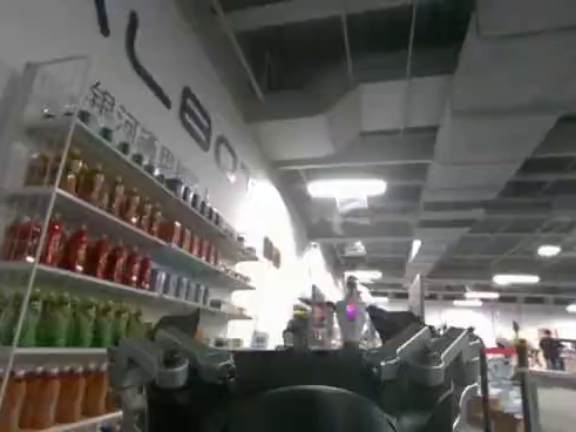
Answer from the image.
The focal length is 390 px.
ceiling position in the image: (453, 119)
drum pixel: not in this picture
